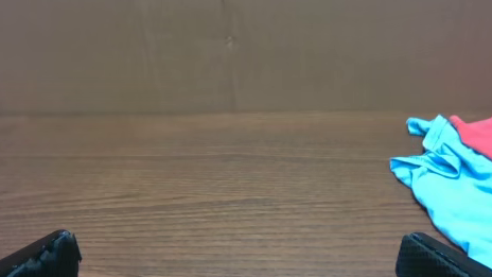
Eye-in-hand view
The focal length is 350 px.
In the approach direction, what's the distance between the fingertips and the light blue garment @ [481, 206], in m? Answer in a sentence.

To be level with the light blue garment @ [481, 206], the gripper must still advance 0.214m.

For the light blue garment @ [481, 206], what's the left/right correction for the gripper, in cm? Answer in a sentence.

Laterally, the light blue garment @ [481, 206] lies away from the gripper tips by 25.0cm to the right.

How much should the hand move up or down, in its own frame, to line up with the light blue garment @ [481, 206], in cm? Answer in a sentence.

The up/down offset of the light blue garment @ [481, 206] from the tool axis, in the gripper frame, is 15.2cm down.

